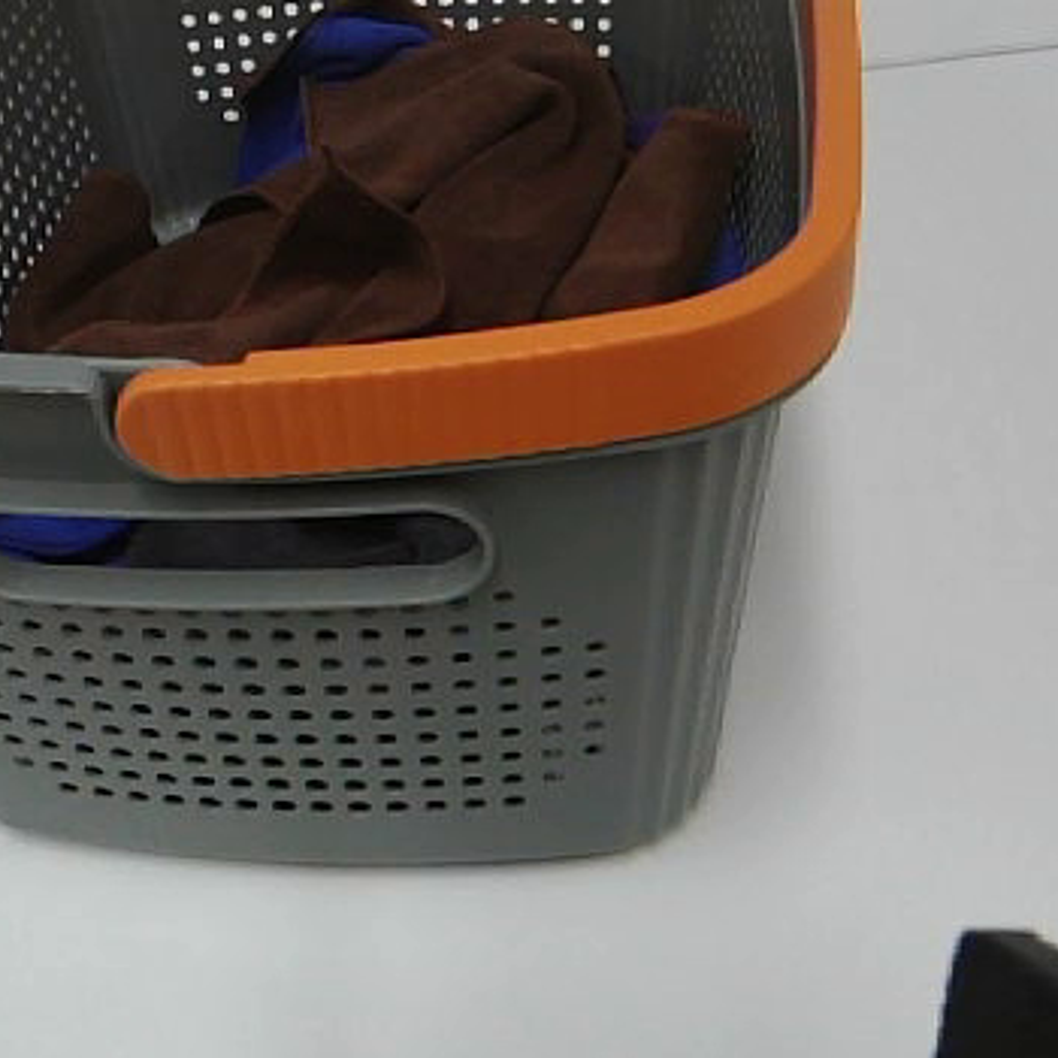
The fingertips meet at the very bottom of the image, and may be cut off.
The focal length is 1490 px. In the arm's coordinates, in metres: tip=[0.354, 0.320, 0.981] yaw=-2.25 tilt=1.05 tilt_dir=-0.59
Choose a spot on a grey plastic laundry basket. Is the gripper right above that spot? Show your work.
Grey plastic laundry basket: pixel (291, 730)
Where the gripper would land: below the picture
Error right in the picture ≈ -0.034 m
Error up in the picture ≈ 0.169 m
Picture right, in the arm's axes = (cos(yaw), sin(yaw)) = (cos(-2.25), sin(-2.25)) = (-0.628, -0.778)
Picture up, in the arm's axes = (-sin(yaw), cos(yaw)) = (0.778, -0.628)
Move = error right × picture right + error up × picture up = -0.034 × (-0.628, -0.778) + 0.169 × (0.778, -0.628) = (0.153, -0.080) m
Target = tip + move = (0.354, 0.320) + (0.153, -0.080) = (0.507, 0.240) m
Length of the move = √(0.153² + (-0.080)²) = 0.173 m
Lined up (within 0.02 m)? 0.173 ≥ 0.02, so no
